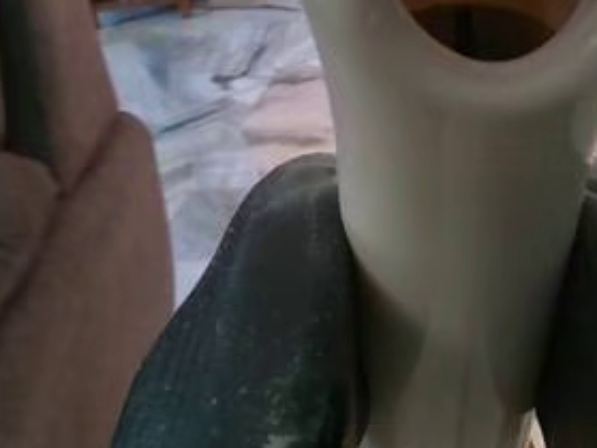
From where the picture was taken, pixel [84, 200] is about 86.6 centimetres away.
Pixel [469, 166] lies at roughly 6.3 centimetres from the camera.
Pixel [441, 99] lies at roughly 6.0 centimetres from the camera.
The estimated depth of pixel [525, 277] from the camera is 7.2 centimetres.
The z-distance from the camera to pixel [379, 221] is 7.1 centimetres.
